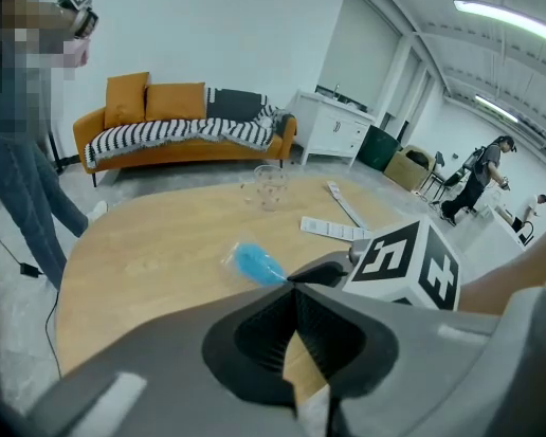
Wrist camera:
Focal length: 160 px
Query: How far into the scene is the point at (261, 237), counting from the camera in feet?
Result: The range from the camera to the point at (261, 237) is 1.2 feet.
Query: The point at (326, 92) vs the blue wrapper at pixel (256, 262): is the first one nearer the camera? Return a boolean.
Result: False
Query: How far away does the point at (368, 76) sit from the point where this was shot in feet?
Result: The z-distance from the camera to the point at (368, 76) is 5.8 feet.
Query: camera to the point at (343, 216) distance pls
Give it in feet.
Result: Measured from the camera, the point at (343, 216) is 1.5 feet away.
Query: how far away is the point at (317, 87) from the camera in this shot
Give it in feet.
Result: Looking through the camera, the point at (317, 87) is about 5.8 feet away.
